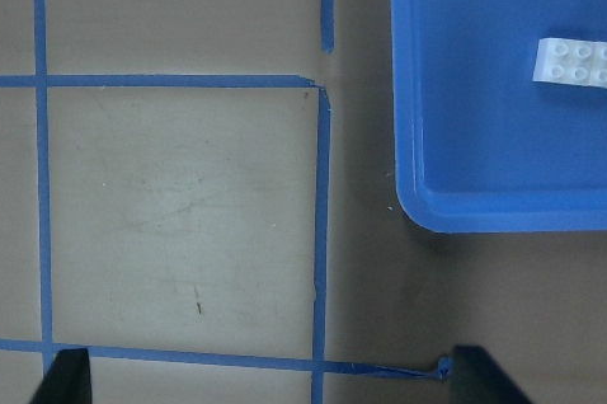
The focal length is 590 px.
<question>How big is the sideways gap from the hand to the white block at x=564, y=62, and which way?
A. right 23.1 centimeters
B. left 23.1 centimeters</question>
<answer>A. right 23.1 centimeters</answer>
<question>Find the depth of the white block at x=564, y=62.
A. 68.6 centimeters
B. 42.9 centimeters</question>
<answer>B. 42.9 centimeters</answer>
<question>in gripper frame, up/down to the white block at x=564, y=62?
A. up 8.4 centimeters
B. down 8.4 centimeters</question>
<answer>A. up 8.4 centimeters</answer>
